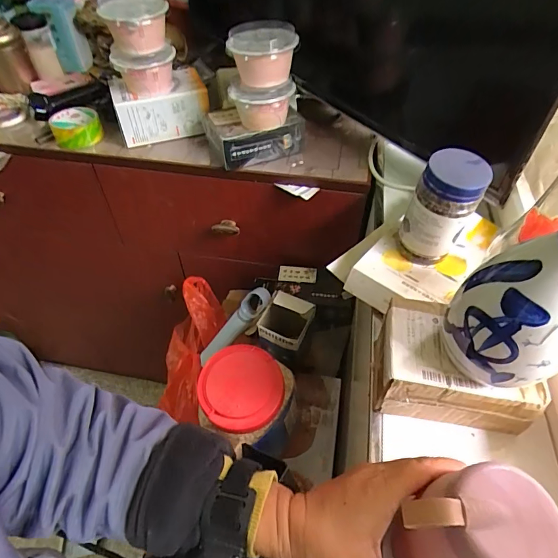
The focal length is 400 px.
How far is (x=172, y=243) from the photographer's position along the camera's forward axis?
0.852m

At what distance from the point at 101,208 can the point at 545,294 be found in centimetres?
79.3

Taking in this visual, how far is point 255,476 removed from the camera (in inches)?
12.19

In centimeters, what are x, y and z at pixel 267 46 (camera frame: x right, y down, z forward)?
(-1.6, -31.7, 54.4)

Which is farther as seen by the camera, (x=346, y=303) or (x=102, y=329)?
(x=102, y=329)

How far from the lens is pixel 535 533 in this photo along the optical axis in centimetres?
21.5

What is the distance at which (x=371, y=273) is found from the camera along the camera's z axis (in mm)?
477

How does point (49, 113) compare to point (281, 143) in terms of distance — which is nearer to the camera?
point (281, 143)

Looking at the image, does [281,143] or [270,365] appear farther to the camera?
[281,143]

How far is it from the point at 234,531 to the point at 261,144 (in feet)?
1.800

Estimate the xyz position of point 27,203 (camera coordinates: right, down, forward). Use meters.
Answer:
(-0.523, -0.156, 0.829)

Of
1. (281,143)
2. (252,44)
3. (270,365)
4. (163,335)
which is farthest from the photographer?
(163,335)

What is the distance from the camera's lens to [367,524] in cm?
27.1

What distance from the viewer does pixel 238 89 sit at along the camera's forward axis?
2.050 ft

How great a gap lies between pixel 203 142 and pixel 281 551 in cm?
64.4

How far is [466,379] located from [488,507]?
137 mm

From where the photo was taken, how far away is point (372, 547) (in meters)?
0.274

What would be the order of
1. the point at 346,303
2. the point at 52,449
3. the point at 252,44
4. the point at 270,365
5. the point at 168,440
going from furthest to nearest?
the point at 346,303
the point at 252,44
the point at 270,365
the point at 168,440
the point at 52,449

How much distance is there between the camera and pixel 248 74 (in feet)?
1.940

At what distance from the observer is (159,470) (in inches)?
11.62

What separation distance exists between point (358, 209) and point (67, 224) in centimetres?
61.8

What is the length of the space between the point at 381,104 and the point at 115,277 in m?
0.726

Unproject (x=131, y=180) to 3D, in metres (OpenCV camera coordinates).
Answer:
(-0.274, -0.182, 0.740)
